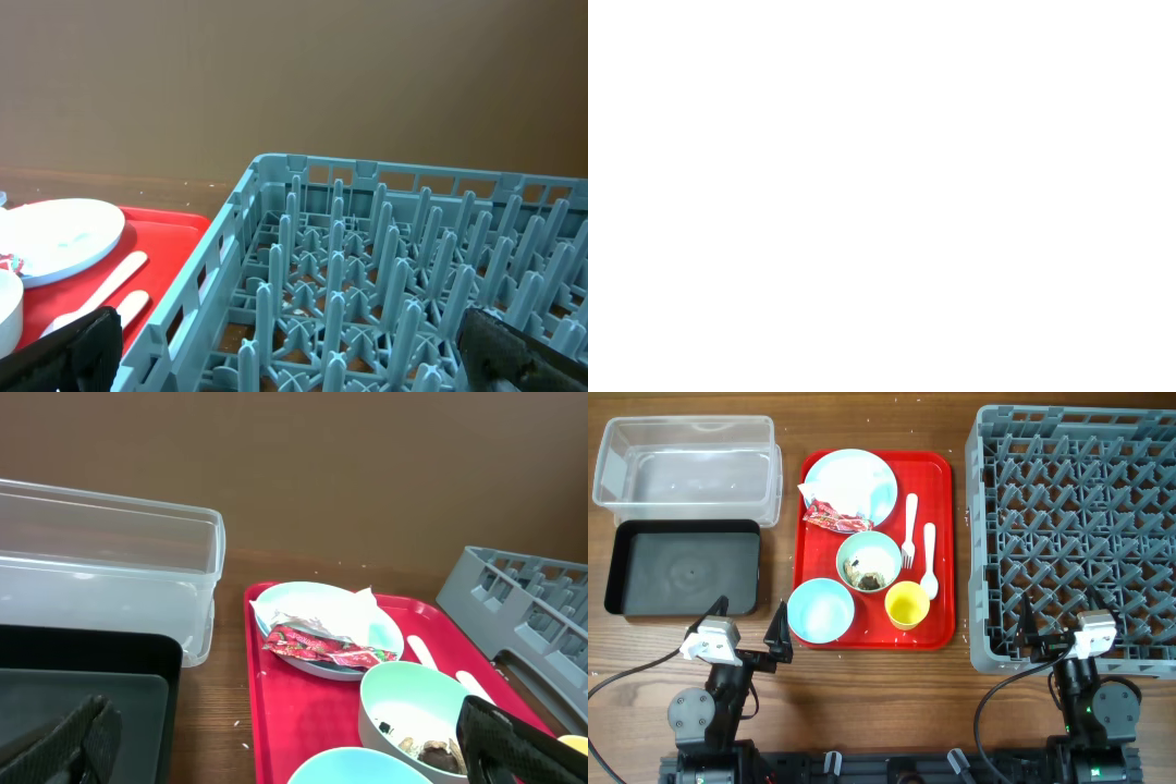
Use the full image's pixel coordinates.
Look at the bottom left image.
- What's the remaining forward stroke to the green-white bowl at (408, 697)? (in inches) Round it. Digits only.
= 7
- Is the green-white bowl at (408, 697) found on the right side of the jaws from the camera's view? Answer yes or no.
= Yes
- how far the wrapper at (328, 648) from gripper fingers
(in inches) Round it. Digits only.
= 10
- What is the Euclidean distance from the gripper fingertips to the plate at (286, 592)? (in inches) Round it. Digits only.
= 15
